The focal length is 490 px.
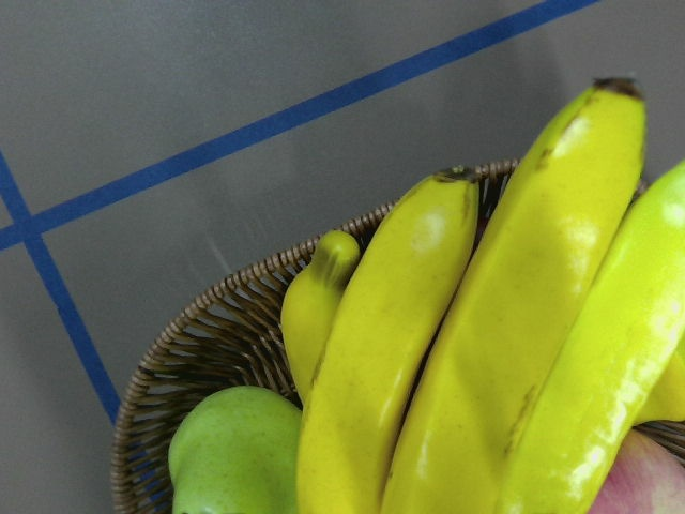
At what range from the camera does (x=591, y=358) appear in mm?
163

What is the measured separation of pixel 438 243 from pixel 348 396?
64mm

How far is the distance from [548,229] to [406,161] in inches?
4.44

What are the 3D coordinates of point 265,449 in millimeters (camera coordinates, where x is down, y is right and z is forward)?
(81, -32, 206)

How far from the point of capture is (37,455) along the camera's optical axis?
0.896 feet

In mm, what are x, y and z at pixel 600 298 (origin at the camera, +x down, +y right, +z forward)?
(14, 84, 160)

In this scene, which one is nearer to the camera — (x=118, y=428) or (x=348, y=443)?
(x=348, y=443)

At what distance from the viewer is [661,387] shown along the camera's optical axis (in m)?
0.196

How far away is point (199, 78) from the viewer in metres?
0.248

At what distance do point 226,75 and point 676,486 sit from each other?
27.1cm

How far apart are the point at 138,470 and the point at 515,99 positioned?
0.858ft

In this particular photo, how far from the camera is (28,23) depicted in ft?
0.798

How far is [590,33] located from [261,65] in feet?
0.546

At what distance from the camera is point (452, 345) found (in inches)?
6.59

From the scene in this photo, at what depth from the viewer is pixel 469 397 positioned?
0.547ft

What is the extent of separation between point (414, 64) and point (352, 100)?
36 millimetres

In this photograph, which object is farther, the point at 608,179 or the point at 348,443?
the point at 348,443

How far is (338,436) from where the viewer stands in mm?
180

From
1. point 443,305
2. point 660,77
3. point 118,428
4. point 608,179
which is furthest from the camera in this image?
point 660,77

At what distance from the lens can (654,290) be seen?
15.5 cm

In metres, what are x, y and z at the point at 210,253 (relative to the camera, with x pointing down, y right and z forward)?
(-0.001, -0.070, 0.260)

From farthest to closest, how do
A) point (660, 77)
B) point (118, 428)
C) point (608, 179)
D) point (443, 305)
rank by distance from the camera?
point (660, 77) → point (118, 428) → point (443, 305) → point (608, 179)

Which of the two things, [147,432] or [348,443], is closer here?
[348,443]
